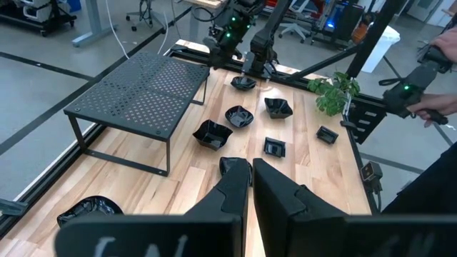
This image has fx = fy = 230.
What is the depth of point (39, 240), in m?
0.394
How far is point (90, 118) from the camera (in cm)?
44.7
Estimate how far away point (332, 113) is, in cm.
81.2
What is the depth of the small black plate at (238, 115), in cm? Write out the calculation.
True size ≈ 7.8 cm
Opposite edges: (230, 107), (247, 124)
Size in pixels = √((247 - 230)² + (124 - 107)²) = 24 px
Distance from the camera = focal length × true size / size in pixels = 230 × 7.8 / 24 = 74.8 cm
